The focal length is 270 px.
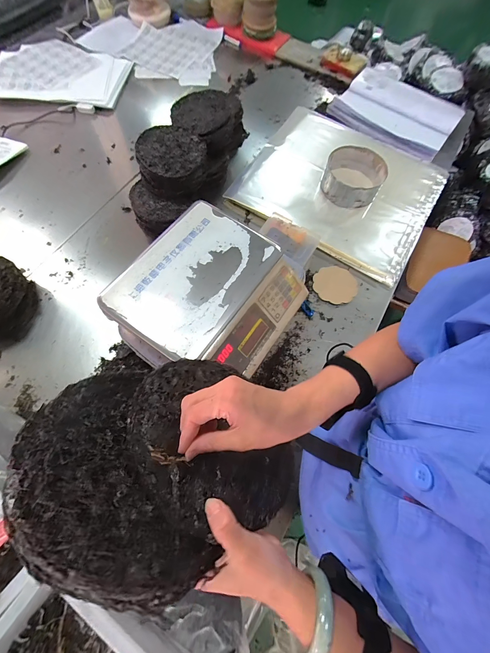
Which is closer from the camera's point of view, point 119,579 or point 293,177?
point 119,579

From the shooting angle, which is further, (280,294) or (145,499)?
(280,294)

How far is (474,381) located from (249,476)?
232 mm

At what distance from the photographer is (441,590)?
186mm

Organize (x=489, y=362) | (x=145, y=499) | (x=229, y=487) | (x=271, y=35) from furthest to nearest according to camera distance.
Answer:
(x=271, y=35), (x=229, y=487), (x=145, y=499), (x=489, y=362)

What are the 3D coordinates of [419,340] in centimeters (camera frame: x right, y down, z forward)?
(20.4, 1.7, 32.1)

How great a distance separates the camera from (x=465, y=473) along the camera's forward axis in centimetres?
16.3

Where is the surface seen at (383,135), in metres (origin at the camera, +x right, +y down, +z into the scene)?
(0.575, -0.793, 1.138)

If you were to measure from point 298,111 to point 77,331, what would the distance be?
120.2 centimetres

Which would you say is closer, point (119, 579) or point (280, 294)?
point (119, 579)

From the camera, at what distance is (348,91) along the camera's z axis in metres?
1.282

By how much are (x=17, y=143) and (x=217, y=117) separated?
0.760m

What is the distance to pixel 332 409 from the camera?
11.59 inches

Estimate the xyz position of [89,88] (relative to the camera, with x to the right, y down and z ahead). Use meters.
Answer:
(-0.631, -0.963, 1.113)

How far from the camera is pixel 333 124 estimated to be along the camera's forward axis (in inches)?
46.49

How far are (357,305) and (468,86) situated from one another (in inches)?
63.02

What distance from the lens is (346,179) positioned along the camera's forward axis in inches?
42.91

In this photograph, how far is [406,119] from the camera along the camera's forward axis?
3.933ft

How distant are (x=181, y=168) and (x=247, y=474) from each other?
0.833 metres

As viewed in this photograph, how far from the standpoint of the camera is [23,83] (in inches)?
45.03

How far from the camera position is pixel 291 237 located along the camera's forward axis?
86.0 cm

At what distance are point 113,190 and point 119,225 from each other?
0.184 metres

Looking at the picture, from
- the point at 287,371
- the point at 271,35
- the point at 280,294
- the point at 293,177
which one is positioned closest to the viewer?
the point at 280,294
